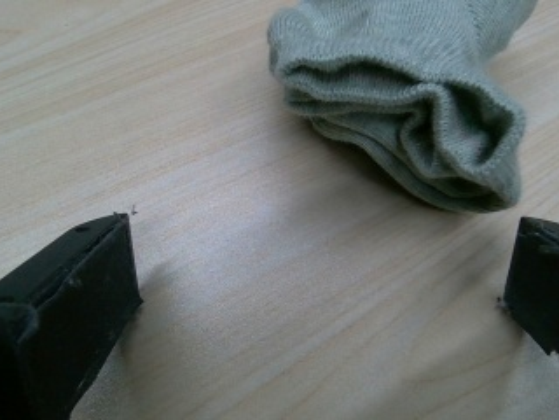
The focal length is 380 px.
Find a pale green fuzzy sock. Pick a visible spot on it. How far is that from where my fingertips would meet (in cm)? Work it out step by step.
Where the fingertips would meet: pixel (318, 235), depth ~ 11.4 cm
Pale green fuzzy sock: pixel (378, 60), depth ~ 7.7 cm
Ahead = object depth - fingertip depth = 7.7 - 11.4 = -3.7 cm
Right of the fingertips ~ 0.9 cm
Down from the fingertips ~ -3.8 cm
Distance = sqrt(ahead**2 + right**2 + down**2) = sqrt((-3.7)**2 + 0.9**2 + (-3.8)**2) = 5.4 cm
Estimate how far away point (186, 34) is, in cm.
14.3
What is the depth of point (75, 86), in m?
0.131
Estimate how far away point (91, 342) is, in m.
0.069
